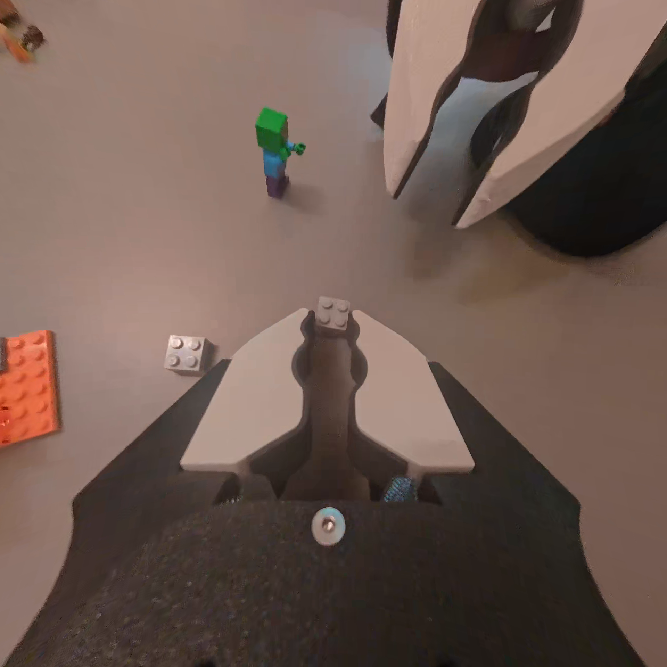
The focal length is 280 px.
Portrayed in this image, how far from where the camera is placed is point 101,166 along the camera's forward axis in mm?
163

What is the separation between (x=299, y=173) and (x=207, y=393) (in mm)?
152

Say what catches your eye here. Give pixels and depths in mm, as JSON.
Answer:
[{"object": "small grey brick", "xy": [333, 312], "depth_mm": 142}, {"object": "orange plate", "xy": [27, 386], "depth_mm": 126}]

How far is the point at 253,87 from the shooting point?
190mm

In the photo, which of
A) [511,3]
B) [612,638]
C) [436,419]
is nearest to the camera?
[612,638]

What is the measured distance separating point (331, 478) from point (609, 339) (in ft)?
0.58

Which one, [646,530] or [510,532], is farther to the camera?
[646,530]

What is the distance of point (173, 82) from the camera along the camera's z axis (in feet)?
0.61

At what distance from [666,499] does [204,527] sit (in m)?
0.22

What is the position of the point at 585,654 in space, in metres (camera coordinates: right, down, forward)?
(0.033, 0.043, 0.037)

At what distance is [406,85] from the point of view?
95 mm

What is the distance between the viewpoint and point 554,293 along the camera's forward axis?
16.8cm

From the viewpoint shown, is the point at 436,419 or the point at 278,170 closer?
the point at 436,419

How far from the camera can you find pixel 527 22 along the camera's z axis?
4.60 inches

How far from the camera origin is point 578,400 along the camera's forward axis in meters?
0.15

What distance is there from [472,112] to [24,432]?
12.57 inches

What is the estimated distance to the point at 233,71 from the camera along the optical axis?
192 millimetres

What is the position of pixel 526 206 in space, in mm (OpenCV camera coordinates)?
(119, -78, 172)
